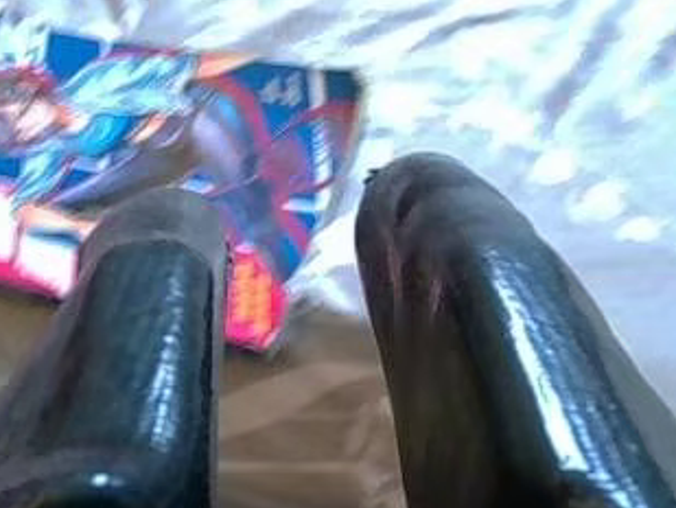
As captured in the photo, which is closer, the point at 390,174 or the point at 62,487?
the point at 62,487

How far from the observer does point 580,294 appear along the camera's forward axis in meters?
0.073

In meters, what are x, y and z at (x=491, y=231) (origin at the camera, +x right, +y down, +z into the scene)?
(0.013, -0.002, 0.075)

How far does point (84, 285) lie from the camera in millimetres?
74

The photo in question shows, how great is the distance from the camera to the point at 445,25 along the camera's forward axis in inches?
18.14

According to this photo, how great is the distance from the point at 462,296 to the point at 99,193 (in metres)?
0.362

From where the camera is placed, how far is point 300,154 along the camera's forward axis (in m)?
0.409

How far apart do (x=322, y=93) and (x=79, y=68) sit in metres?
0.129

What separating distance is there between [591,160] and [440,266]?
1.165 ft

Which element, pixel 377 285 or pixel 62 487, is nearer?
pixel 62 487

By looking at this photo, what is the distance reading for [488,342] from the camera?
0.221 ft

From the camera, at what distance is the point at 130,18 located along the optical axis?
1.574 ft

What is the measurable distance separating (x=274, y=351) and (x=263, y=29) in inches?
7.33

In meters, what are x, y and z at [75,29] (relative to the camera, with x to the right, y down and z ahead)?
(-0.143, -0.121, 0.480)

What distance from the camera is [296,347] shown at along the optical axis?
1.217 ft

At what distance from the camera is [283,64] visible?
16.99 inches

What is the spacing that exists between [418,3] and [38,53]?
0.653ft

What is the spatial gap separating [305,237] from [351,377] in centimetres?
6.6

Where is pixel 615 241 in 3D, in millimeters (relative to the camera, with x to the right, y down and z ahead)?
(119, -5, 388)

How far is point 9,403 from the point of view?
7.6cm
